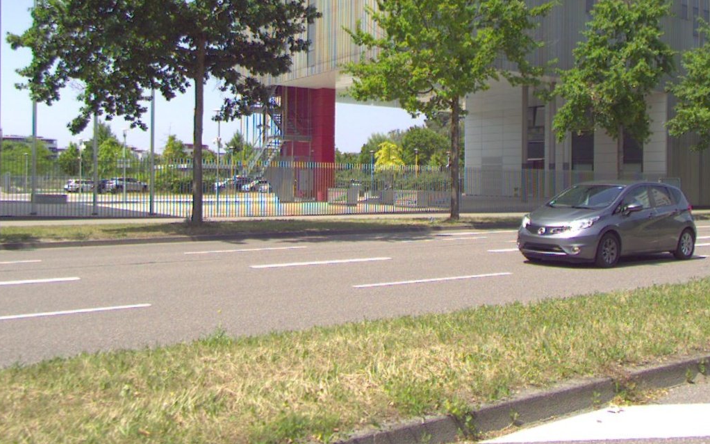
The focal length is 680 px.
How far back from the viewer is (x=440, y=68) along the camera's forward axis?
2195cm

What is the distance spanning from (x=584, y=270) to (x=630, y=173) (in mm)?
34950

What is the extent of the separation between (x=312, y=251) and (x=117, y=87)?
1124 cm

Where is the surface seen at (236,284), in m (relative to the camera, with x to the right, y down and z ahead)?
(-1.57, 0.79, 8.97)

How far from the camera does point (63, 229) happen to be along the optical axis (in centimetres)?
1686

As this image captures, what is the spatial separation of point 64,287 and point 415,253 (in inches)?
259

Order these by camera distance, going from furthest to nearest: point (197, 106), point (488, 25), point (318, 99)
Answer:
point (318, 99), point (488, 25), point (197, 106)

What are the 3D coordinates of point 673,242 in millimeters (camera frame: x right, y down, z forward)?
(6226, 352, 13974)

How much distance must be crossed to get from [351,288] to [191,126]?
11.8 meters

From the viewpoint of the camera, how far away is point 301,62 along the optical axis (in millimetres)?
38302

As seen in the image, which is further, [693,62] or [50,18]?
[693,62]

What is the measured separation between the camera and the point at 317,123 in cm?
4324

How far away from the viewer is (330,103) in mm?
43541

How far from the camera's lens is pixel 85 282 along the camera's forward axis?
9111mm

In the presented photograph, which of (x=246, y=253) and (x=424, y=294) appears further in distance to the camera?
(x=246, y=253)

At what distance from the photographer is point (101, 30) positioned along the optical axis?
16.7 metres

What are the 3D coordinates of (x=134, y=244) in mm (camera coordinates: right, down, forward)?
(-4854, 475, 14772)

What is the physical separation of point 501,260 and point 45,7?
1301cm

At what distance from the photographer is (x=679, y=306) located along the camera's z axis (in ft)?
22.2

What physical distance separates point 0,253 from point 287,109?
34.4m

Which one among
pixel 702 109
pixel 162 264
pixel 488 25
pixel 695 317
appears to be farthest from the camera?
pixel 702 109

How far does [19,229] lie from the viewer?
16.9m
